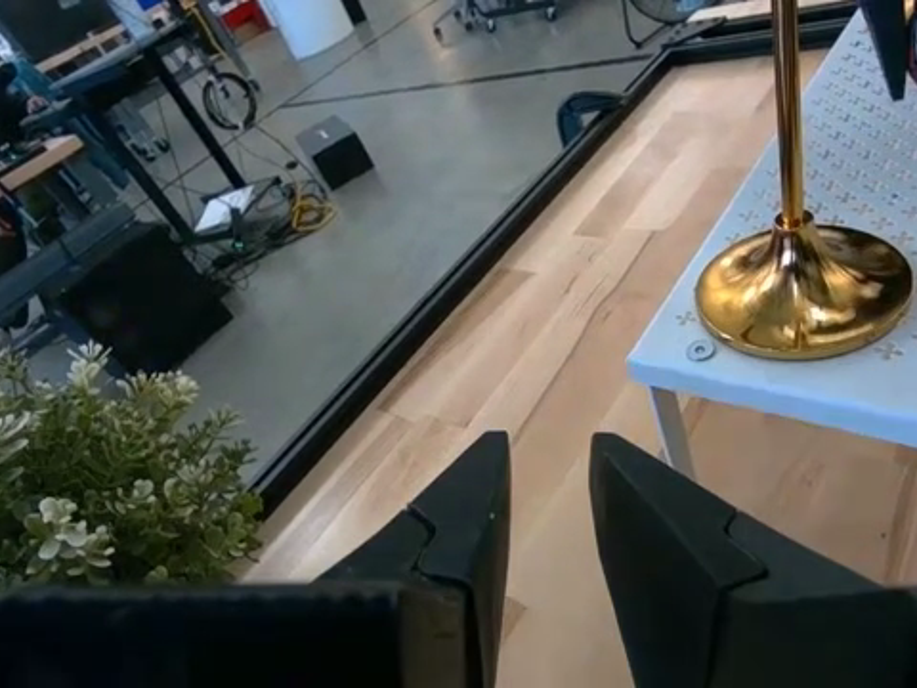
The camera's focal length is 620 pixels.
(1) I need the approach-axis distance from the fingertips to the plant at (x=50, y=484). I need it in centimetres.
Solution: roughly 11.8 centimetres
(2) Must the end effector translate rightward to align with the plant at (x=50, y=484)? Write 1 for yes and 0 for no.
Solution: 0
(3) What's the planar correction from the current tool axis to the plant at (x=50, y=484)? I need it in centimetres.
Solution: left 19.1 centimetres; down 8.0 centimetres
